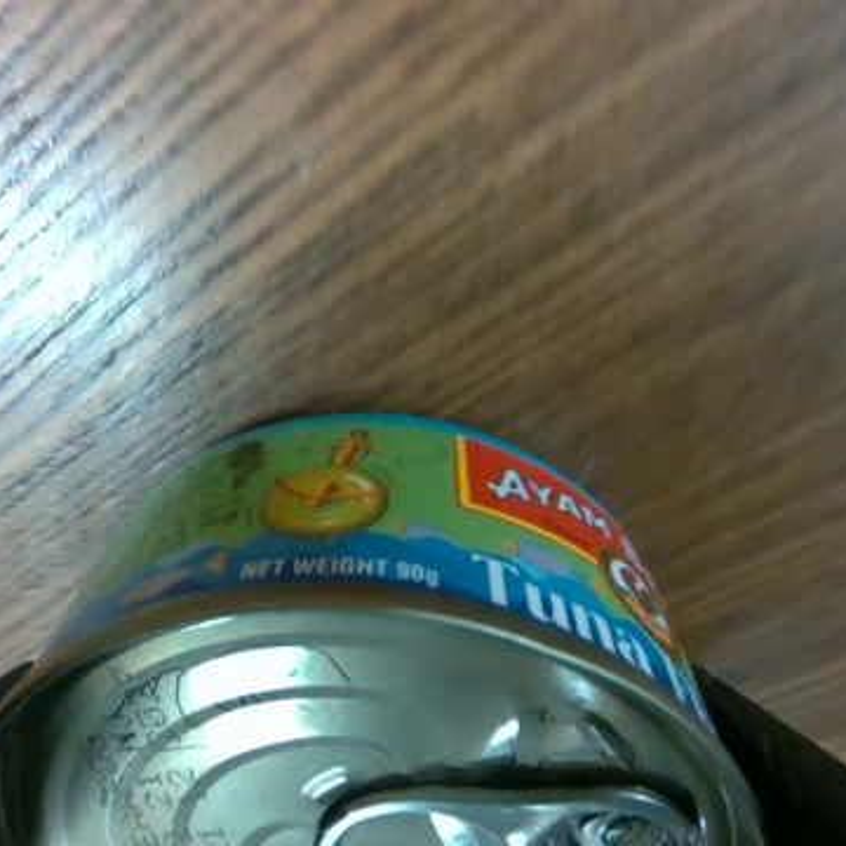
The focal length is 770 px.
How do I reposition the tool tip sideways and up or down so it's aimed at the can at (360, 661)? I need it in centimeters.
right: 0.0 centimetres, then up: 2.6 centimetres
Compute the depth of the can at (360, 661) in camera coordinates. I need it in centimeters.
6.5 centimetres
